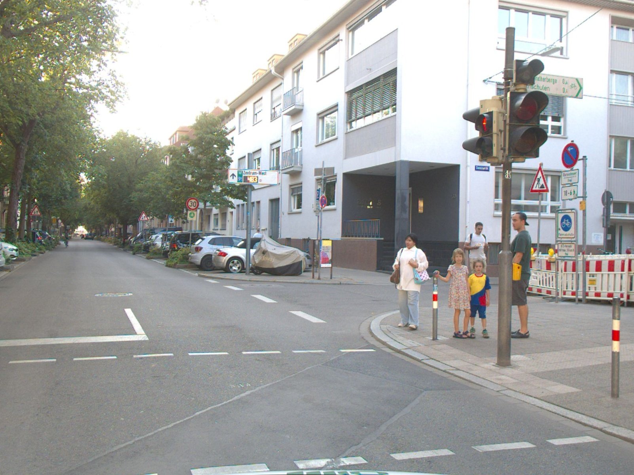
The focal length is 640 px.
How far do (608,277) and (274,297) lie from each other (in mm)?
7662

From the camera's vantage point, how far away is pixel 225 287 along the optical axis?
1743 cm

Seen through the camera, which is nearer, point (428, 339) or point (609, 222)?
point (428, 339)

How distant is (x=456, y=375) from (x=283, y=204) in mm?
29311

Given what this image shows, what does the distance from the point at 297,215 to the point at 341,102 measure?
740 cm

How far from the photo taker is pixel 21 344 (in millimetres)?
8435

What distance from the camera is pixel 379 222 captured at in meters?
25.2

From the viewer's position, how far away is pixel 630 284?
46.5 feet

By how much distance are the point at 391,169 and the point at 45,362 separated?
20.5 meters

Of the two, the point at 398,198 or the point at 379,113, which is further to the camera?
the point at 379,113

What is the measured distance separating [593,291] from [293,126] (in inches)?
879

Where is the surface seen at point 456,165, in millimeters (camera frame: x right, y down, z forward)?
(5291, -2595, 24325)

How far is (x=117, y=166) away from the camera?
62.0 meters

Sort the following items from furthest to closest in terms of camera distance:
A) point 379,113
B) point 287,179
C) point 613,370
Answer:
point 287,179 → point 379,113 → point 613,370

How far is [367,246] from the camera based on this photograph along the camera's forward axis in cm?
2589

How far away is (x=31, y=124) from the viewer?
31.5 meters

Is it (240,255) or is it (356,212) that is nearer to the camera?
(240,255)

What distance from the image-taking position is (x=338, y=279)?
2119 cm

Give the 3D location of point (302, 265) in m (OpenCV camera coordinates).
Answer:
(-0.52, 0.95, 22.47)

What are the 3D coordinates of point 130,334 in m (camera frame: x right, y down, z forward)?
(-2.77, 1.37, 9.43)

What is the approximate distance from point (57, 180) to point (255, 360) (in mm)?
41210

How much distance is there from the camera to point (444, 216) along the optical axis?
25.2m

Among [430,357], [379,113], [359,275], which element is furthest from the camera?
[379,113]
